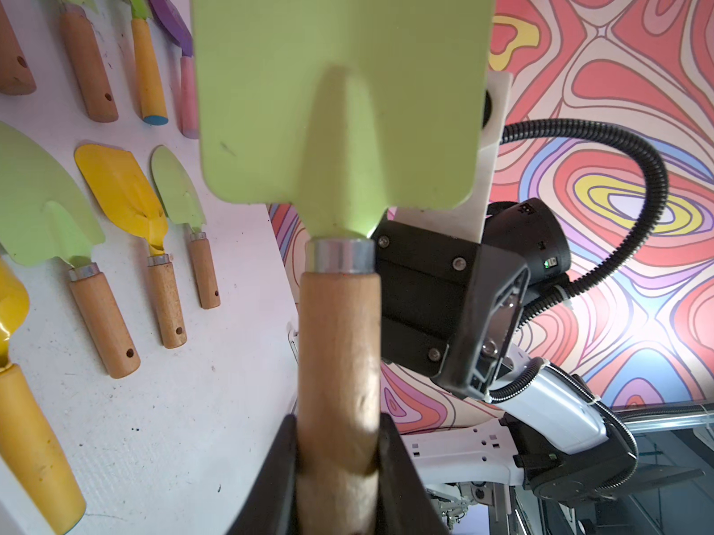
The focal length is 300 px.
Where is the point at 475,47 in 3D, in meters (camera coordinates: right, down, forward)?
(0.029, -0.051, 0.076)

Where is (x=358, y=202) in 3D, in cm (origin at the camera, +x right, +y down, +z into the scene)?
(0.0, -1.6, 8.0)

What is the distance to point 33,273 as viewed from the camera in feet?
0.618

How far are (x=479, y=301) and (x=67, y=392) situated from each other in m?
0.275

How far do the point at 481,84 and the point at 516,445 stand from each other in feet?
1.518

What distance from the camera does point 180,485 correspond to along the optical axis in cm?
27.5

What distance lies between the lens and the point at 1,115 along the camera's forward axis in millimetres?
185

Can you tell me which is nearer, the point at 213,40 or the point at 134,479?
the point at 213,40

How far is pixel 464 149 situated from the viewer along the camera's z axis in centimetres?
8.2

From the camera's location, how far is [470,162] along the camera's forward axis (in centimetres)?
8.3

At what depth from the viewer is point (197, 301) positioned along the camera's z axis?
34.7cm

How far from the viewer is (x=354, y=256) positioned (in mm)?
78

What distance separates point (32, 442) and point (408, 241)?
23.4 centimetres

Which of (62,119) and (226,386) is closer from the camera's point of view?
(62,119)

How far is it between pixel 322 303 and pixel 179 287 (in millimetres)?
311

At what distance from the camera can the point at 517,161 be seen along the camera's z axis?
60.3 cm

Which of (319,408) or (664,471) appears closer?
(319,408)
